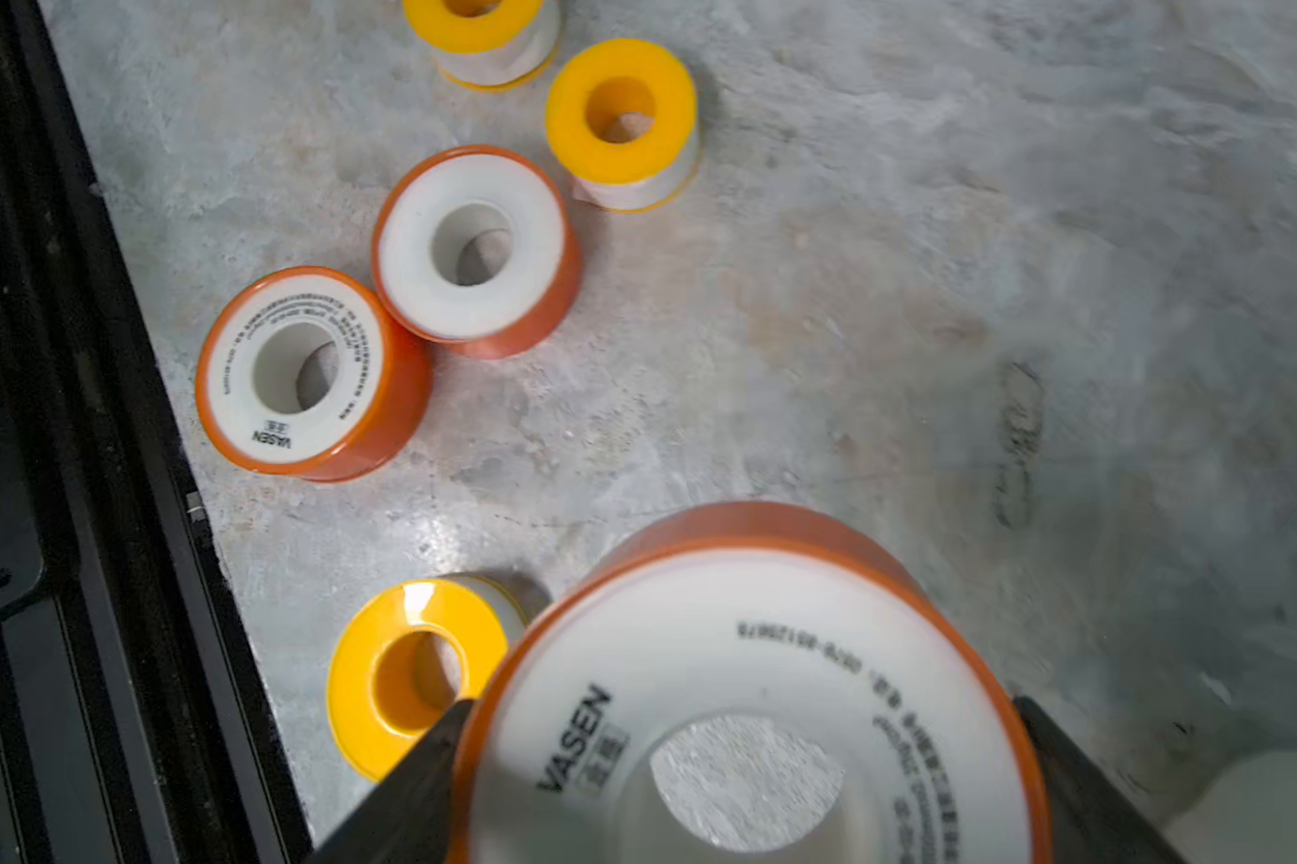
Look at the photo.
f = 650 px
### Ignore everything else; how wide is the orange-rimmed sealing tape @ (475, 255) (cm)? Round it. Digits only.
8

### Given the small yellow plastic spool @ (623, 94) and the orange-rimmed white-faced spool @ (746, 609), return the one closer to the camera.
orange-rimmed white-faced spool

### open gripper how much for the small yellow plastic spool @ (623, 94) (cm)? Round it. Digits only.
6

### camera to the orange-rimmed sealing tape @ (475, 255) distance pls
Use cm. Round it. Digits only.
26

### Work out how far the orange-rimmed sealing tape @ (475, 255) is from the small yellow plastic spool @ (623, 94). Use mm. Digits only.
85

